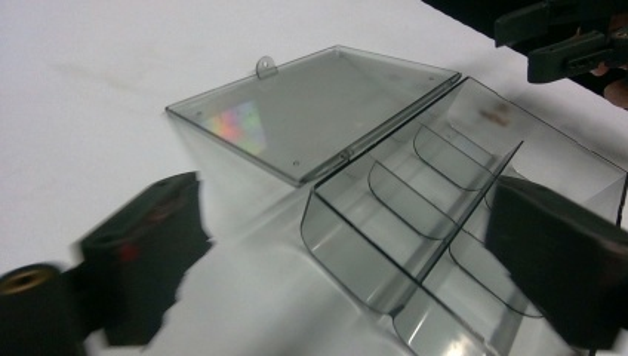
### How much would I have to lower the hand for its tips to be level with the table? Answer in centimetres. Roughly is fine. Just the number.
7

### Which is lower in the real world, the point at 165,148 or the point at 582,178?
point at 165,148

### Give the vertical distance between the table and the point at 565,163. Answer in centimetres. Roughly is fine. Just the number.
3

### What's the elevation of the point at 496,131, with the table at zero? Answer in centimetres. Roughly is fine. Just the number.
2

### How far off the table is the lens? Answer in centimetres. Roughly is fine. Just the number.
15

